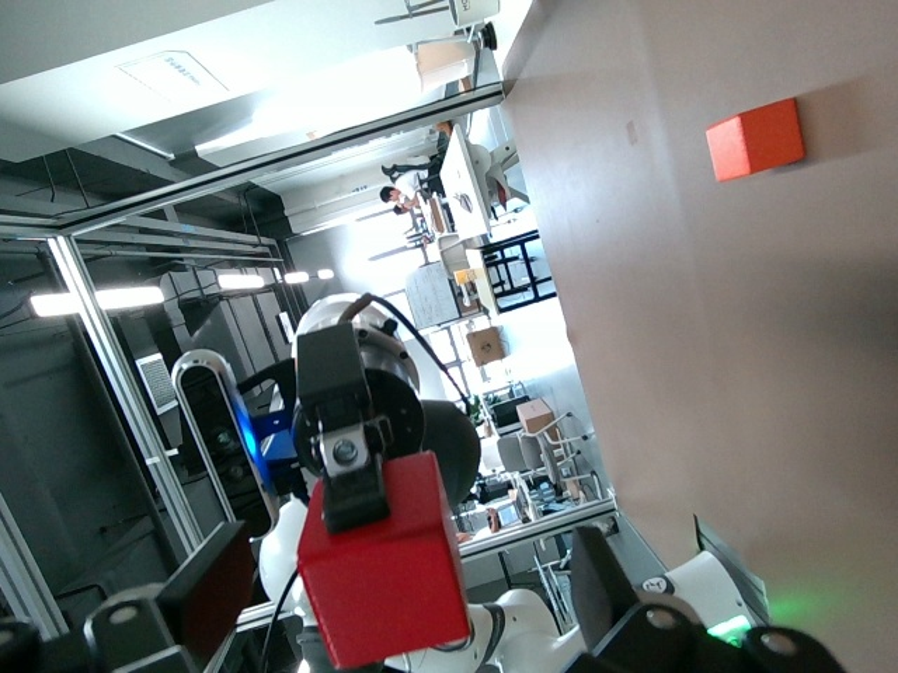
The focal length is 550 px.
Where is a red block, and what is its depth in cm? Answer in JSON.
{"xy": [755, 140], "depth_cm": 43.2}
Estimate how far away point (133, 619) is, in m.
0.103
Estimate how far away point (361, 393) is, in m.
0.223
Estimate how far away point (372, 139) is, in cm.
137.3
